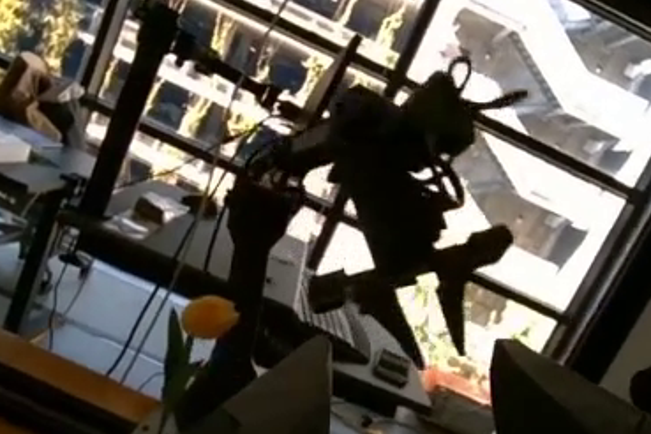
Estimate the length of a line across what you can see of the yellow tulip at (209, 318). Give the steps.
Real span: about 4.5 cm
Edge pixels: (182, 318), (237, 318)
Span in the image = 237 - 182 = 55 px
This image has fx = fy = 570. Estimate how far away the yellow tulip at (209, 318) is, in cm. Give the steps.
Depth = focal length * real span / span in the image = 570 * 4.5 / 55 = 46.6 cm
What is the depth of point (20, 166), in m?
1.947
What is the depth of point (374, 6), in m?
3.252
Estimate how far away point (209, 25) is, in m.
3.303
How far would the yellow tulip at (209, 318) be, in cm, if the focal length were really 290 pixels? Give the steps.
Depth = focal length * real span / span in the image = 290 * 4.5 / 55 = 23.7 cm
